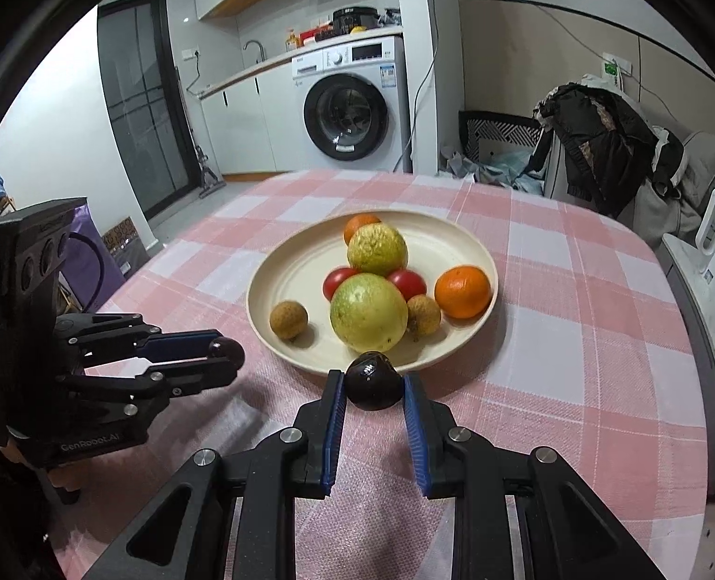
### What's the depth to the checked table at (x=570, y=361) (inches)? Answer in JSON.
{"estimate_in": 6.1}

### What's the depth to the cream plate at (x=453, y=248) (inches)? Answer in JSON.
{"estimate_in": 9.8}

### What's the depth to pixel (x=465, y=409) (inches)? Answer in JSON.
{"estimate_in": 5.8}

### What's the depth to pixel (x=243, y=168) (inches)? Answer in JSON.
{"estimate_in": 89.1}

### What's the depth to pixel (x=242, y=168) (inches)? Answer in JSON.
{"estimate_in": 89.1}

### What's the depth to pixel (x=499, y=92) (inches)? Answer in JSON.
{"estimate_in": 49.7}

